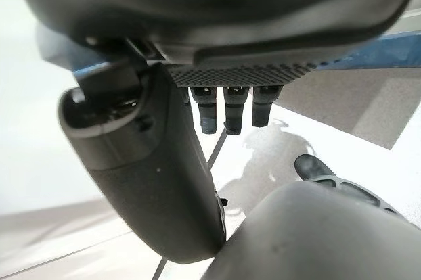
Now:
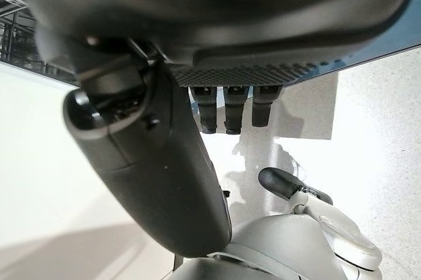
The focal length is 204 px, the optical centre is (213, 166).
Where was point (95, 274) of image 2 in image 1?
hidden
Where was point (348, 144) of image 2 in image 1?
[406, 161]
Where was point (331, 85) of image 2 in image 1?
[418, 91]
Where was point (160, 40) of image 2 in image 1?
on the gripper
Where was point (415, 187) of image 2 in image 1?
out of view
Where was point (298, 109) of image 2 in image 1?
[369, 106]
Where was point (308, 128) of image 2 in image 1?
[371, 130]
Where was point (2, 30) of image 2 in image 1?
out of view
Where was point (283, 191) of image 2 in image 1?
hidden
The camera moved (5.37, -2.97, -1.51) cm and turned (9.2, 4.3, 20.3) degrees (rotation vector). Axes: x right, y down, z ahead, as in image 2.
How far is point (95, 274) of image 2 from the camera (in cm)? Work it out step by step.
Same point in image 1: hidden, so can't triangulate
Estimated depth ≈ 37.5 cm
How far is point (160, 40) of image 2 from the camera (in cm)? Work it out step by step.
Same point in image 1: it moves with the camera, so can't triangulate
Estimated depth ≈ 5.0 cm
